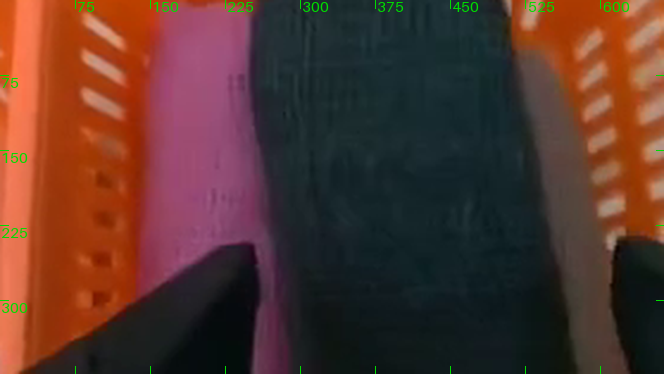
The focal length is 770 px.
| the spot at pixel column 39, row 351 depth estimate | 12.3 cm. |
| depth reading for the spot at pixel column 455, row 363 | 10.7 cm. |
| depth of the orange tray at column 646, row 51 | 13.4 cm. |
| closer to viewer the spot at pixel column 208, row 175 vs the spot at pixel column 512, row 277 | The spot at pixel column 512, row 277. |
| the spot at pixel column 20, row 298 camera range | 12.2 cm. |
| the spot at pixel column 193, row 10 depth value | 14.1 cm. |
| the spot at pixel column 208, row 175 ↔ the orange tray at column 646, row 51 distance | 8.0 cm. |
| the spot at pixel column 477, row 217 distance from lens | 10.8 cm. |
